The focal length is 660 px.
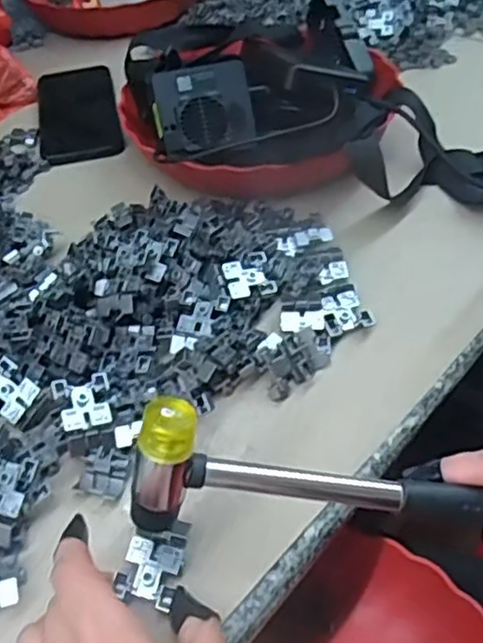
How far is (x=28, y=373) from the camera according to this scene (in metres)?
0.428

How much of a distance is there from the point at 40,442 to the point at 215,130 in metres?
0.279

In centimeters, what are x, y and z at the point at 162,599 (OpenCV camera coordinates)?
(-3.9, 13.6, 32.8)

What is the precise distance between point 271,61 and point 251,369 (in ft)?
0.975

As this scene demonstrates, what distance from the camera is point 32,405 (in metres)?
0.409

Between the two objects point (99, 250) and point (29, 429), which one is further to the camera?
point (99, 250)

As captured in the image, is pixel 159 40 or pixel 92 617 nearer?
pixel 92 617

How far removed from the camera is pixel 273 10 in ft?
2.371

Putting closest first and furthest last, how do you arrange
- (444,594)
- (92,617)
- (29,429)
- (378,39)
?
(92,617)
(29,429)
(444,594)
(378,39)

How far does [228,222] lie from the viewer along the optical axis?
1.710ft

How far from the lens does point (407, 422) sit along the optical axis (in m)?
0.405

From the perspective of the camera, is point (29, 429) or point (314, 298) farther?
point (314, 298)

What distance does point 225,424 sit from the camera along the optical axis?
15.93 inches

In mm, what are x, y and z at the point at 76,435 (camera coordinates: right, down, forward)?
(-96, 66, 382)

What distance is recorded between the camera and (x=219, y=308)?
44.1 centimetres

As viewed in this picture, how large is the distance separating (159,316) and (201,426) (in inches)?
3.44

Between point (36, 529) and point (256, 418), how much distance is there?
0.142 m

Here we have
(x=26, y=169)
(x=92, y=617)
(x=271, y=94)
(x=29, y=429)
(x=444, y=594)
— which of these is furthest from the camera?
(x=26, y=169)

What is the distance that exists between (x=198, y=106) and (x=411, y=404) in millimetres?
280

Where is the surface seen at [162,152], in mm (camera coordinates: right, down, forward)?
(-65, -139, 534)

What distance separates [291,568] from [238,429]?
0.291 ft

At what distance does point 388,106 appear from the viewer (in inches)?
21.45

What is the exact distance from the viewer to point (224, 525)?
36.8 cm
